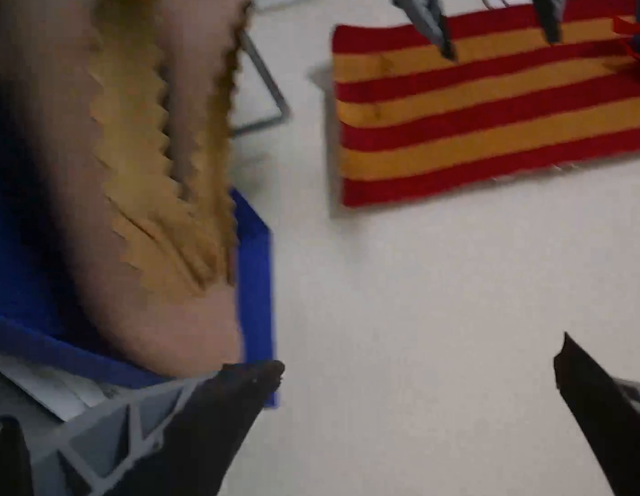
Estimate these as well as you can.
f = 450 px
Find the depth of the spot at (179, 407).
Approximately 0.087 metres.

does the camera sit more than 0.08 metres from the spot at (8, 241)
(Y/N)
Y.

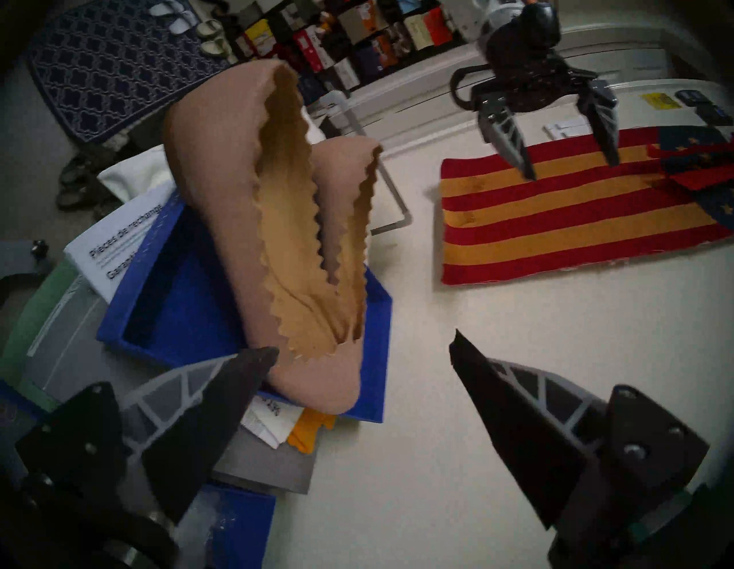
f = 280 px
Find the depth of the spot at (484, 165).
Approximately 0.593 metres.

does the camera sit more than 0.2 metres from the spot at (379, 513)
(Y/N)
Y.

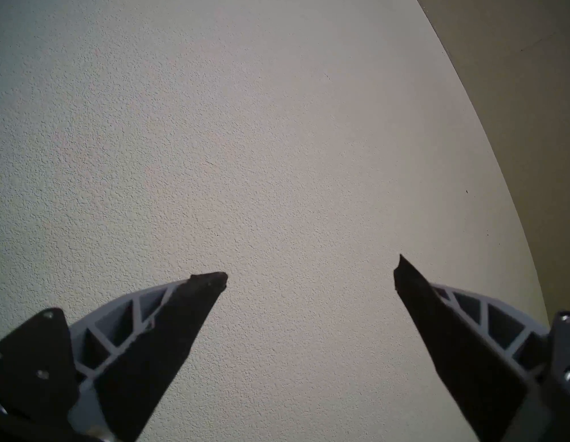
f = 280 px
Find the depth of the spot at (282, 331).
Approximately 0.382 metres.

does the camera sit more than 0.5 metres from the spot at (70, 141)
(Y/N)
N.

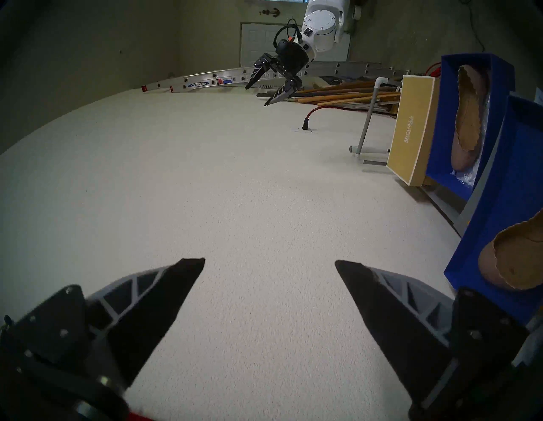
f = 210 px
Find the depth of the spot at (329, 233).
Approximately 0.457 metres.

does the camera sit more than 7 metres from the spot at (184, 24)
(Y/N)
N.

